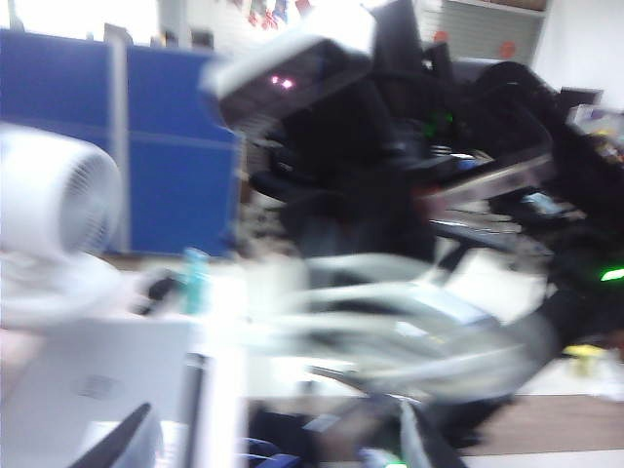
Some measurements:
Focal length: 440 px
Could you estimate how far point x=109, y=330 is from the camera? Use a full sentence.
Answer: In camera coordinates, point x=109, y=330 has a depth of 70.8 centimetres.
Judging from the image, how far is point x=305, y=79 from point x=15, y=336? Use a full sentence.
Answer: Point x=305, y=79 and point x=15, y=336 sit about 71.7 centimetres from each other.
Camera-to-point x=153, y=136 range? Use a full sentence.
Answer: In this image, the depth of point x=153, y=136 is roughly 246.2 centimetres.
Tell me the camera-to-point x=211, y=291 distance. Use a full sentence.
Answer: Point x=211, y=291 is at a depth of 89.0 centimetres.
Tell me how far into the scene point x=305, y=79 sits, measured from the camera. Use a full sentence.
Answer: The camera is separated from point x=305, y=79 by 17.5 centimetres.
